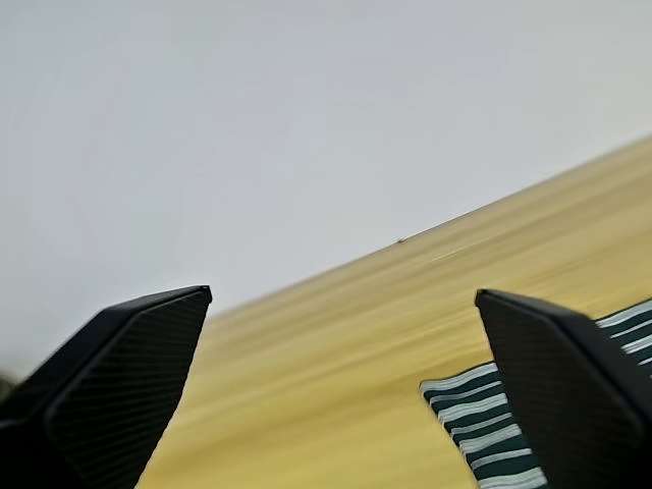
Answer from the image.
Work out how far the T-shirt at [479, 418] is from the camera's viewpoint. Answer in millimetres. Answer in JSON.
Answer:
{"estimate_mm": 262}
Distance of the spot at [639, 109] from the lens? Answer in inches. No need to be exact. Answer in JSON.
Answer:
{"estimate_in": 22}
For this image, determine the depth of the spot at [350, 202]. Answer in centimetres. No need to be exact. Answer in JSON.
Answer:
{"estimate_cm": 62}
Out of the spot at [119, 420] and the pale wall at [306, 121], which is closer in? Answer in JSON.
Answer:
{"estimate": "spot at [119, 420]"}
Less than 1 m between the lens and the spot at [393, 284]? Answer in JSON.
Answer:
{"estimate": true}
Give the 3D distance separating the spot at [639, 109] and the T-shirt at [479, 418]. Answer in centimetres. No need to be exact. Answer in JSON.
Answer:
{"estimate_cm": 66}
